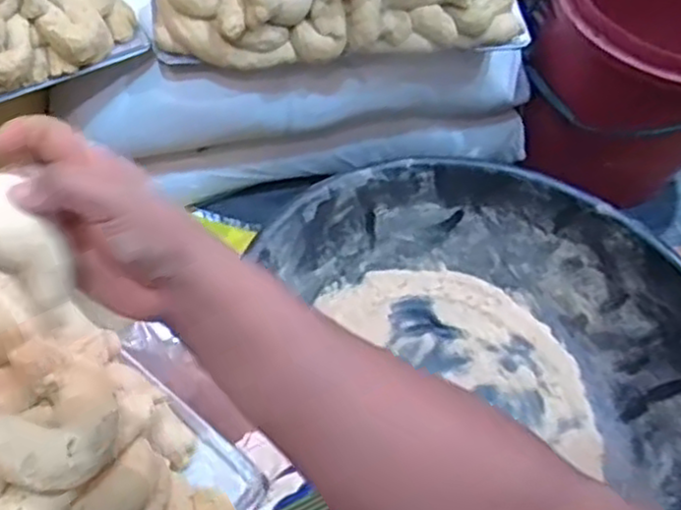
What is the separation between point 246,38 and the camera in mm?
804

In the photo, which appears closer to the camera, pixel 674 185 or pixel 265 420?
pixel 265 420

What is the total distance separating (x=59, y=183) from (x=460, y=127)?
834 millimetres

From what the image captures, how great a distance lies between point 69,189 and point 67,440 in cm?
19.1

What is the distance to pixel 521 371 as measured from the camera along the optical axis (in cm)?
101.4

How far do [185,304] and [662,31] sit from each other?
0.92 meters

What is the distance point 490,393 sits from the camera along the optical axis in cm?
99.2

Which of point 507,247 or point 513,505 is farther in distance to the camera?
point 507,247

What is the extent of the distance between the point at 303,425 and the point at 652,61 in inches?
28.55

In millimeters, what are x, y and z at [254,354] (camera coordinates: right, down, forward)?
(-47, 51, 383)

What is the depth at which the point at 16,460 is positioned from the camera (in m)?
0.43

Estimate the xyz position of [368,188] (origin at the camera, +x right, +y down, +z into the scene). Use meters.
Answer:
(0.028, -0.088, 0.966)

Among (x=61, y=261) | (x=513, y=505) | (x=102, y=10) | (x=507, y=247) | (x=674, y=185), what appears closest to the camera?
(x=61, y=261)

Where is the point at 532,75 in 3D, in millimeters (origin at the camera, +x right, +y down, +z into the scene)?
(256, -257, 1089)

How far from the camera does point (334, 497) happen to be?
15.92 inches

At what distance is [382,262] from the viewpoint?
1.05m

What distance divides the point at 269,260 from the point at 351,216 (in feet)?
0.49

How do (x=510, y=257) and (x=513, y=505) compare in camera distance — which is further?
(x=510, y=257)

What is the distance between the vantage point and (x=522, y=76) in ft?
3.55

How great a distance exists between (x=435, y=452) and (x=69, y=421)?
224mm

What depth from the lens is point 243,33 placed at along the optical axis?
2.611ft

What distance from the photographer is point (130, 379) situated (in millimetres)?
538

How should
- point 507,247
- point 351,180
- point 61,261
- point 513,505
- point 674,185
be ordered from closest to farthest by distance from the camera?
1. point 61,261
2. point 513,505
3. point 351,180
4. point 507,247
5. point 674,185
